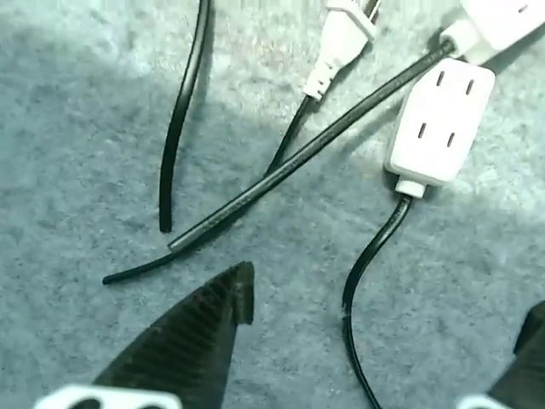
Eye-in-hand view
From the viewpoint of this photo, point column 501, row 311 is 0.177 m away.
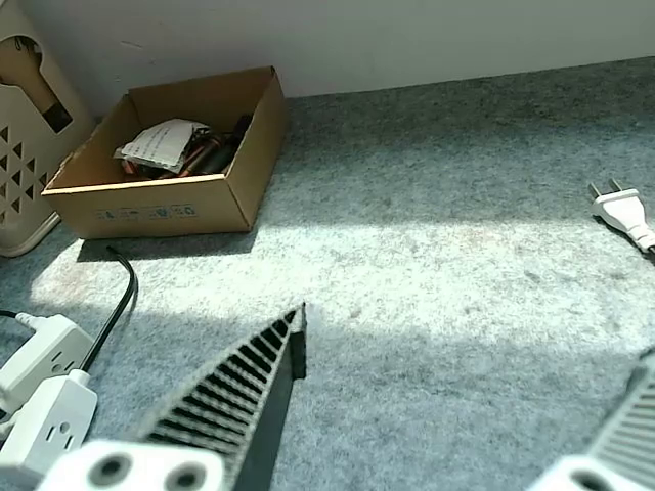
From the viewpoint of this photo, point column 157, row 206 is 0.322 m away.
